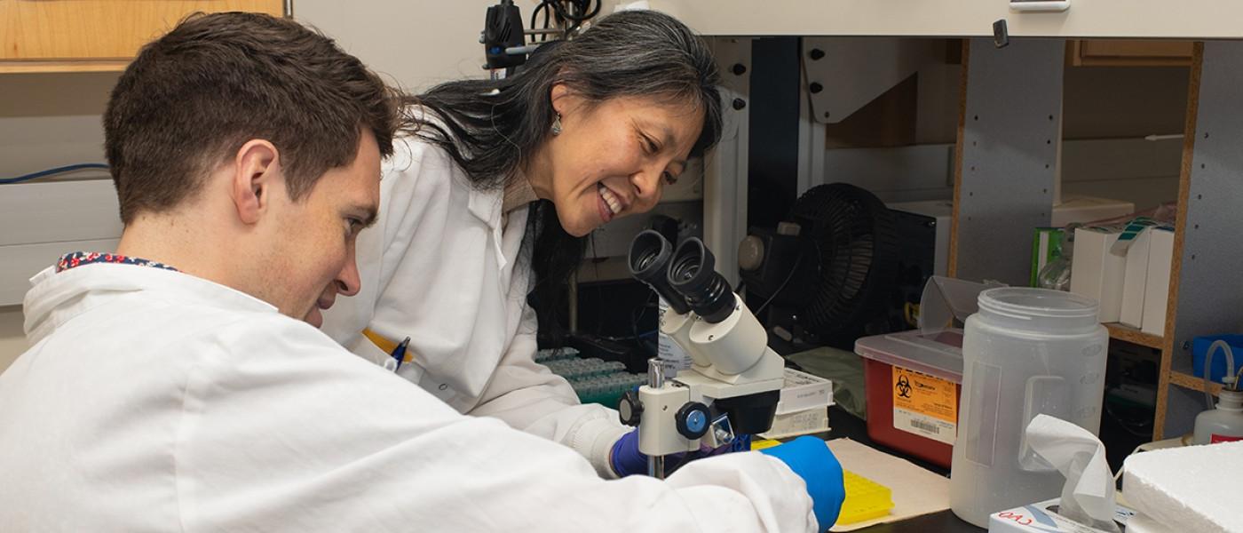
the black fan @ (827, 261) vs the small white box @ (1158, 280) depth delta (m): 0.4
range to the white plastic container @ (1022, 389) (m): 2.0
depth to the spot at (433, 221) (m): 2.1
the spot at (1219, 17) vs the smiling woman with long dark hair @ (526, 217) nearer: spot at (1219, 17)
